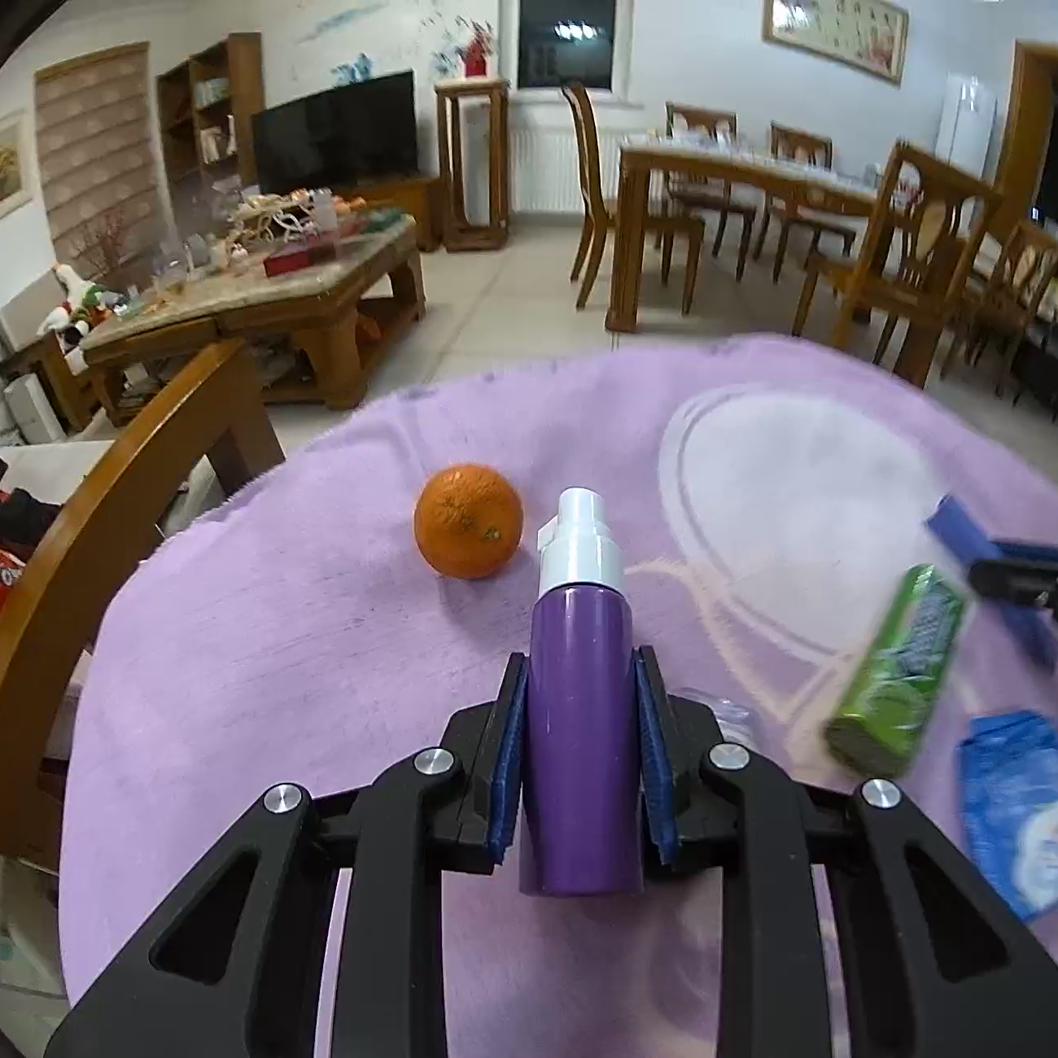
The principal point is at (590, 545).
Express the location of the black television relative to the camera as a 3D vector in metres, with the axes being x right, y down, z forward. [-1.499, -2.377, 2.064]
